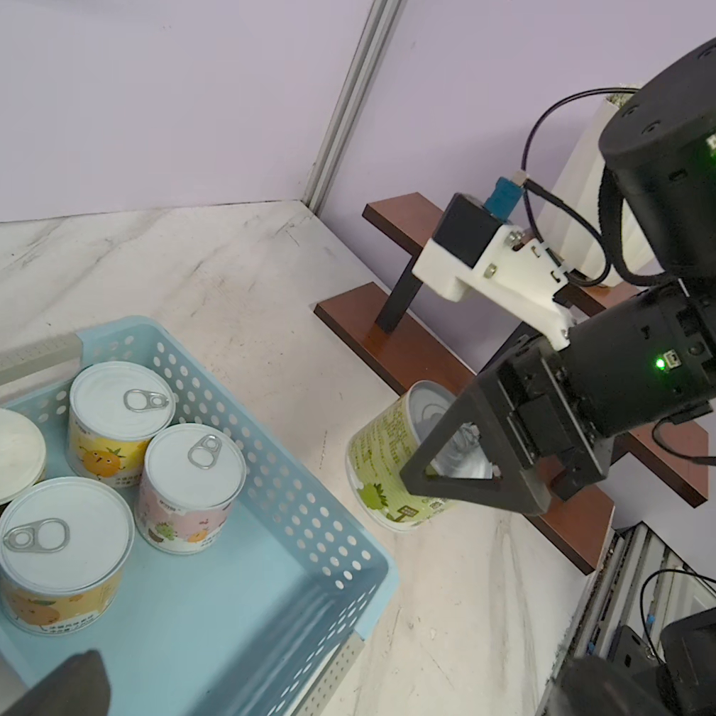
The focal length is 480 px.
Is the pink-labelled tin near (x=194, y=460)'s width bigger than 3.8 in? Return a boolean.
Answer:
false
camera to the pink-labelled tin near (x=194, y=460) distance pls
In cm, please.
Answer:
36.6 cm
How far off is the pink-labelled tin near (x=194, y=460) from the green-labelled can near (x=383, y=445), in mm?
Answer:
155 mm
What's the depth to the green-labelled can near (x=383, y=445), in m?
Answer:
0.299 m
